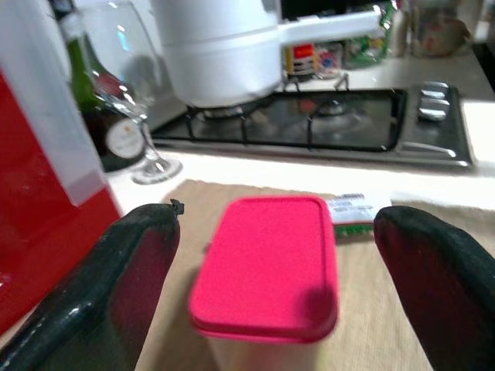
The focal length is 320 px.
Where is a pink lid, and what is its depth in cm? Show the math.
Position in the image: (267, 285)
Endpoints: (202, 269), (336, 269)
Span in the image = 336 − 202 = 134 px
True span ≈ 6.4 cm
Depth = focal length × true span / span in the image = 320 × 6.4 / 134 = 15.3 cm
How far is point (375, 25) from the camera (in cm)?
48.6
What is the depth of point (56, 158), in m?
0.236
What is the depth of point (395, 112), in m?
0.416
